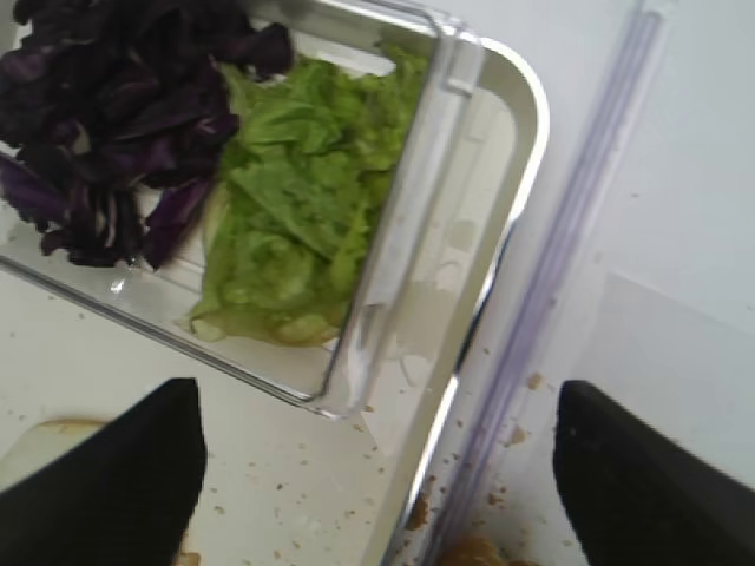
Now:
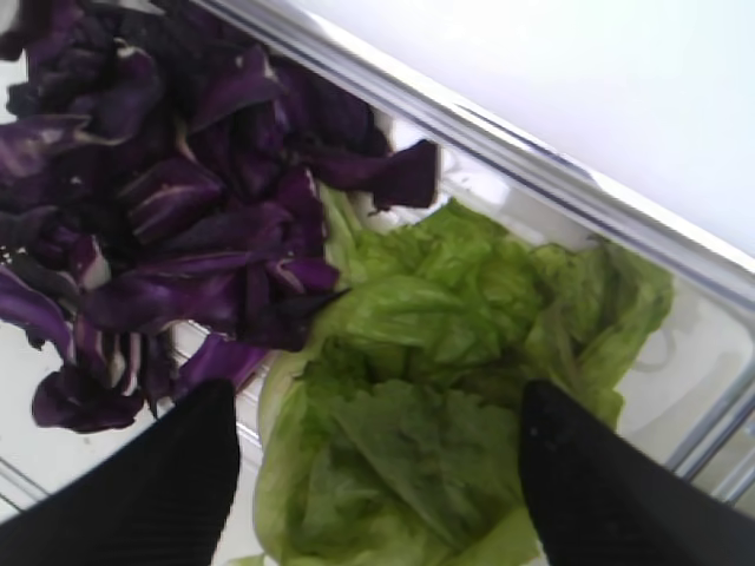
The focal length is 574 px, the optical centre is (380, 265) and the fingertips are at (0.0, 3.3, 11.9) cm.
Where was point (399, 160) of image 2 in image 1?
[265, 35]
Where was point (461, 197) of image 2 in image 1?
[307, 56]
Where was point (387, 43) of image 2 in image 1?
out of view
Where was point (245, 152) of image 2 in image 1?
[171, 54]
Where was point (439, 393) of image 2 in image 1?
[304, 159]
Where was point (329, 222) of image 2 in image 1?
[228, 85]
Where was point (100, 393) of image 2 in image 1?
[89, 244]
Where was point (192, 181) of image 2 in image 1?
[140, 79]
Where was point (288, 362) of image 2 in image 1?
[216, 193]
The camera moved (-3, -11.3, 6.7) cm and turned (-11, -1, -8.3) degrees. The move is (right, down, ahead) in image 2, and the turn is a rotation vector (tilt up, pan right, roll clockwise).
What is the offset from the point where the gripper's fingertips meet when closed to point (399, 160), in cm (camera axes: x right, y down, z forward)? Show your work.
In image 1: (265, 35)
Lens distortion: small
Corrected for the turn = (265, 35) rotated by (11, 1, 8.3) degrees = (310, -120)
Disparity in y = -120 - 160 = -280 px
Pixels from centre = -120 - 265 = -385 px
Depth = (focal length * move down - pixels from centre * move ahead) / disparity = (574 * (-11.3) - (-385) * 6.7) / (-280) = (-6486.2 - (-2579.5)) / (-280) = -3906.7 / (-280) = 14.0 cm
Right of the camera = (x - centre x) * depth / focal length = (399 - 380) * 14.0 / 574 = 0.5 cm
Down from the camera = (y - centre y) * depth / focal length = (160 - 265) * 14.0 / 574 = -2.6 cm
From the fingertips = (right, down, depth) - fingertips = (0.5, -2.6, 14.0) - (0.0, 3.3, 11.9) = (0.5, -5.9, 2.1) cm
Between the fingers? no
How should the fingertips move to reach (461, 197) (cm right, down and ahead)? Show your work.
In image 1: (307, 56)
Lens distortion: small
Corrected for the turn = (307, 56) rotated by (11, 1, 8.3) degrees = (353, -88)
Disparity in y = -88 - 197 = -285 px
Pixels from centre = -88 - 265 = -353 px
Depth = (focal length * move down - pixels from centre * move ahead) / disparity = (574 * (-11.3) - (-353) * 6.7) / (-285) = (-6486.2 - (-2365.1)) / (-285) = -4121.1 / (-285) = 14.5 cm
Right of the camera = (x - centre x) * depth / focal length = (461 - 380) * 14.5 / 574 = 2.0 cm
Down from the camera = (y - centre y) * depth / focal length = (197 - 265) * 14.5 / 574 = -1.7 cm
From the fingertips = (right, down, depth) - fingertips = (2.0, -1.7, 14.5) - (0.0, 3.3, 11.9) = (2.0, -5.0, 2.6) cm
Between the fingers? no
